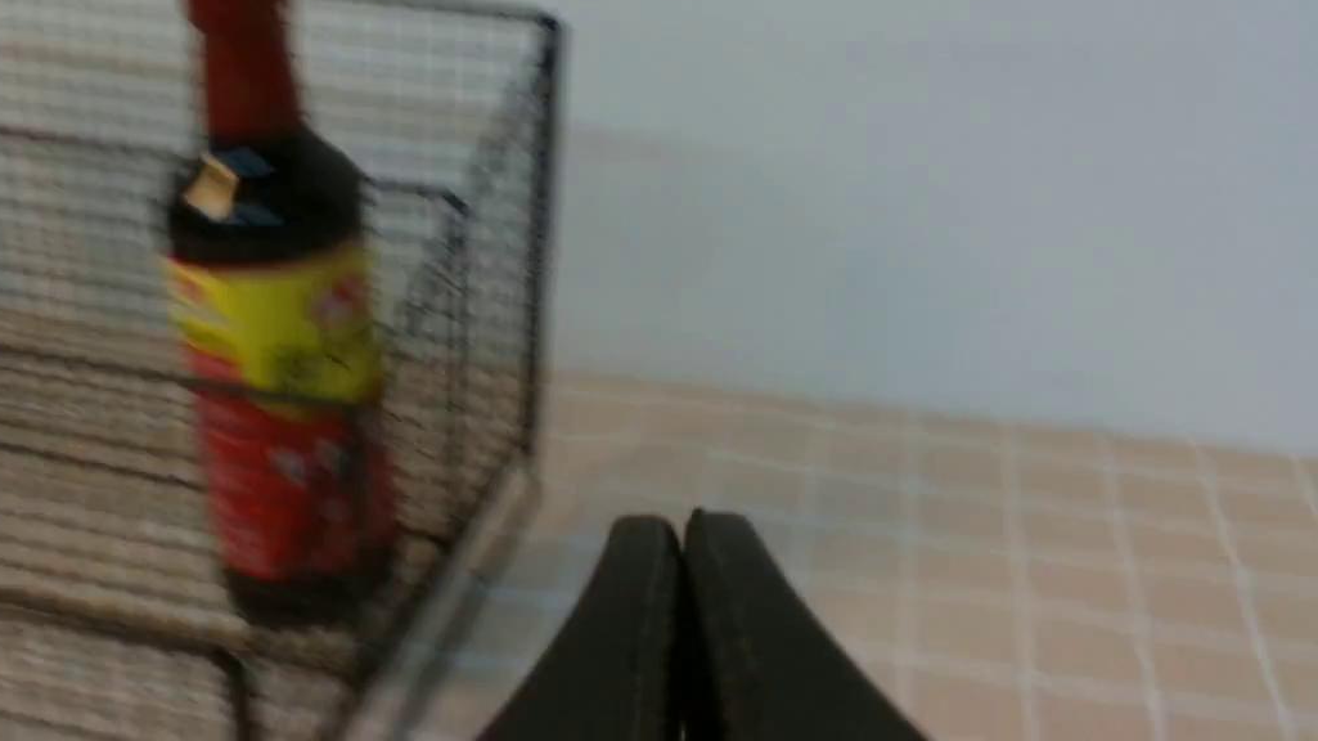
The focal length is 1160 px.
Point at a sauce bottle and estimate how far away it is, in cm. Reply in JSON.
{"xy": [268, 254], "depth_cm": 35.9}
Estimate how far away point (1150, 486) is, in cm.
61.5
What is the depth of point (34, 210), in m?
0.679
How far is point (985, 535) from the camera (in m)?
0.575
